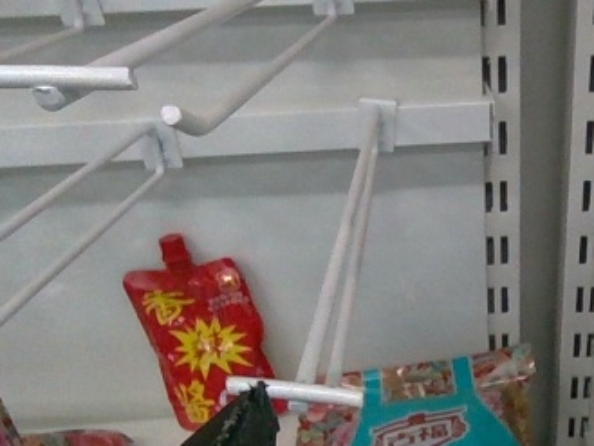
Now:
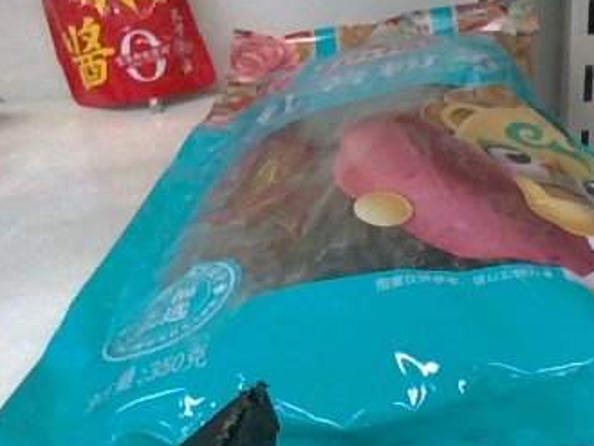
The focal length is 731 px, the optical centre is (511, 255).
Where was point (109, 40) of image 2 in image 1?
[210, 394]
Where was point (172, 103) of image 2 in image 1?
hidden
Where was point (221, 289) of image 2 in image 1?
out of view
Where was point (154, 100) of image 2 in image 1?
hidden
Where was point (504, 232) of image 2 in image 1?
out of view
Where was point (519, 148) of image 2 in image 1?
out of view
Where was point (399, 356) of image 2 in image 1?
out of view
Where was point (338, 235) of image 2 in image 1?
out of view
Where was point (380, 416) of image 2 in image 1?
out of view
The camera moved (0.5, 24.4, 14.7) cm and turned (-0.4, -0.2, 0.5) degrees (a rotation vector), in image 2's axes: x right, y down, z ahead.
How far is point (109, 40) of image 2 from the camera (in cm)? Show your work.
Match in image 1: (210, 394)
Lens distortion: too large to triangulate
Depth ~ 44.5 cm
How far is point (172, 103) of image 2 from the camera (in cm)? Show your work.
Match in image 1: hidden, so can't triangulate
Depth ~ 47.6 cm
